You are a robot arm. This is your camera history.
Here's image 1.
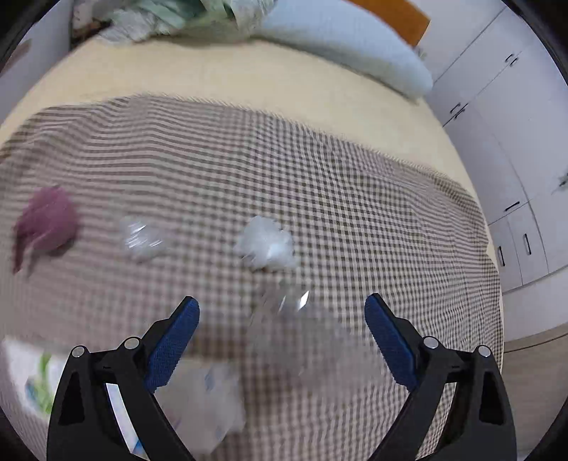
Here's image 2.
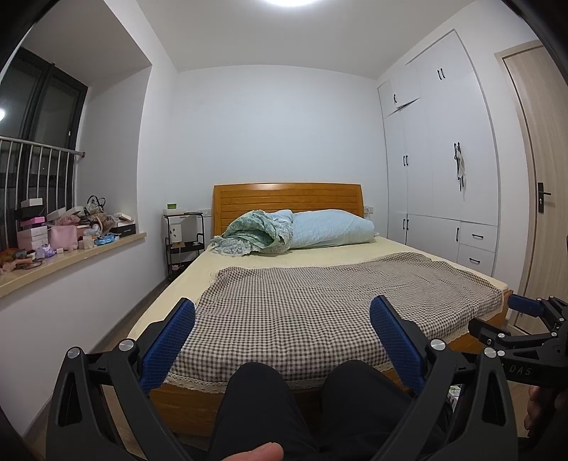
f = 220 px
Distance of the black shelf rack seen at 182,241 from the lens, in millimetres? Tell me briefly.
Maybe 2175 mm.
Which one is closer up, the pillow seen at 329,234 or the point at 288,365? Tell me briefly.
Closer: the point at 288,365
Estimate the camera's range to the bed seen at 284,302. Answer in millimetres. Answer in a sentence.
The bed seen at 284,302 sits about 814 mm away.
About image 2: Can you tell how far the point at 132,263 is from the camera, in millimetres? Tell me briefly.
1483 mm, roughly.
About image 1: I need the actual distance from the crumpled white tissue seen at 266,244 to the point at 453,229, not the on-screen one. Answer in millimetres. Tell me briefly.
Just about 527 mm.
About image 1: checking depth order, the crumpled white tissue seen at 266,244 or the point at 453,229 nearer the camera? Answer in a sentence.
It's the crumpled white tissue seen at 266,244.
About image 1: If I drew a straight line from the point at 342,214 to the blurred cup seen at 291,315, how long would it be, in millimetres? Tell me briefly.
Looks like 172 mm.
